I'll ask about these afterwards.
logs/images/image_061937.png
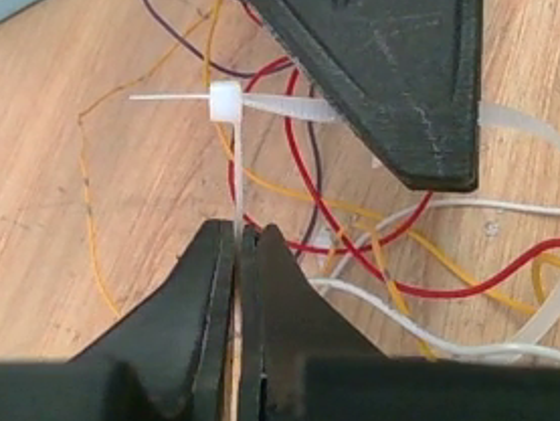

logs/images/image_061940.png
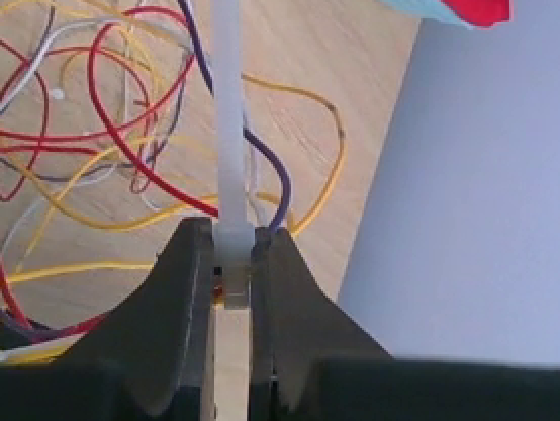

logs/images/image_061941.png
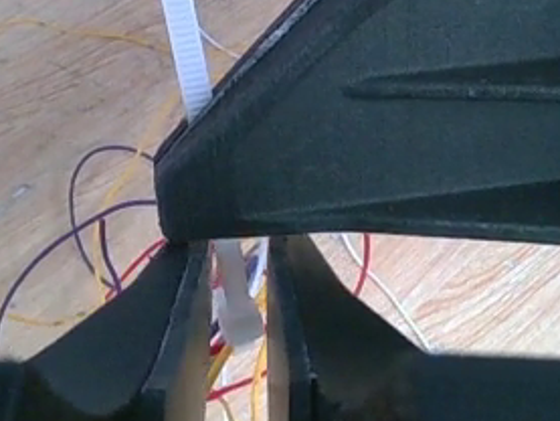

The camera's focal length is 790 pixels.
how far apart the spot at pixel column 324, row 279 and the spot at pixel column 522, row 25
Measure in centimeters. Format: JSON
{"value_cm": 4.7}

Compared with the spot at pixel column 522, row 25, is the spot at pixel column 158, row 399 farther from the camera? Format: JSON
{"value": false}

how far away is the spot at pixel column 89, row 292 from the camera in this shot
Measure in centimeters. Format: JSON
{"value_cm": 36.7}

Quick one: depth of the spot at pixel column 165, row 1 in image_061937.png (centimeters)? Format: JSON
{"value_cm": 43.5}

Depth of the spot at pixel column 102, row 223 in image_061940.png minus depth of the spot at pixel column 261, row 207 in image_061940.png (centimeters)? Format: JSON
{"value_cm": -19.0}

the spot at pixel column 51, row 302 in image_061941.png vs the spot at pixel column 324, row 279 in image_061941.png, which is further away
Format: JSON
{"value": "spot at pixel column 51, row 302 in image_061941.png"}

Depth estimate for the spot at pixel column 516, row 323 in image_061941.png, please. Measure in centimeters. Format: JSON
{"value_cm": 39.1}

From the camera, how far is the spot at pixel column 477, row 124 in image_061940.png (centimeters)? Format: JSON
{"value_cm": 95.4}

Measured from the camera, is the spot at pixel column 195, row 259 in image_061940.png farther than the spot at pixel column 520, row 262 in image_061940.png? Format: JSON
{"value": false}

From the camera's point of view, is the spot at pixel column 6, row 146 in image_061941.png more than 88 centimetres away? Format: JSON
{"value": false}

